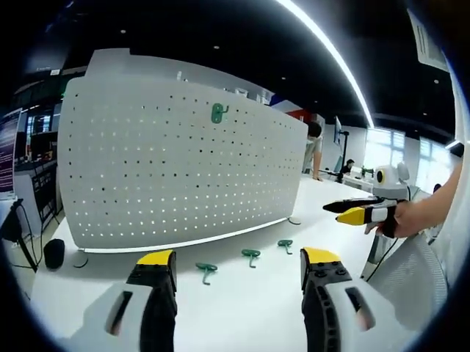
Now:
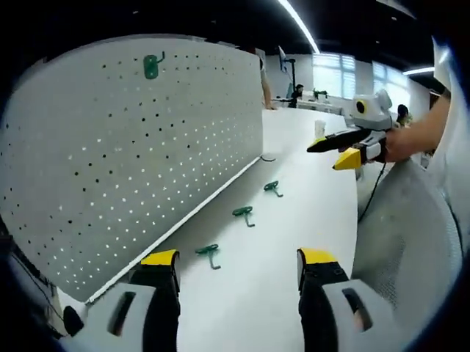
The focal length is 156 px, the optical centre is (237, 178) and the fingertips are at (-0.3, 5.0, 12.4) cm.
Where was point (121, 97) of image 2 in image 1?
[185, 127]
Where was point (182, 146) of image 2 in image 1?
[222, 183]
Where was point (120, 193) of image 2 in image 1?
[150, 194]
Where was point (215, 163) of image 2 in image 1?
[245, 207]
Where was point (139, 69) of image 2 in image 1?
[207, 111]
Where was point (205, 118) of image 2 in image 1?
[248, 168]
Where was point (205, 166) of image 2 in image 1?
[235, 206]
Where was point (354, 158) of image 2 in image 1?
[357, 215]
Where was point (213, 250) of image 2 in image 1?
[211, 270]
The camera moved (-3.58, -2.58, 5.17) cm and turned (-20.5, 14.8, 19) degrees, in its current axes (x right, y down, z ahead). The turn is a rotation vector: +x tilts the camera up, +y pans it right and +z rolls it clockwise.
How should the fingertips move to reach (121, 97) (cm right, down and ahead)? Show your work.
In image 1: (185, 127)
Lens distortion: too large to triangulate
Depth ≈ 15.1 cm
Right of the camera ≈ -16.3 cm
Down from the camera ≈ -11.5 cm
Offset = (right, down, depth) - fingertips = (-16.3, -11.5, 15.1) - (-0.3, 5.0, 12.4) = (-16.0, -16.5, 2.7) cm
Between the fingers? no
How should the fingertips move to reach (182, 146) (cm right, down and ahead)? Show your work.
In image 1: (222, 183)
Lens distortion: too large to triangulate
Depth ≈ 27.6 cm
Right of the camera ≈ -10.3 cm
Down from the camera ≈ -6.2 cm
Offset = (right, down, depth) - fingertips = (-10.3, -6.2, 27.6) - (-0.3, 5.0, 12.4) = (-10.0, -11.2, 15.2) cm
Between the fingers? no
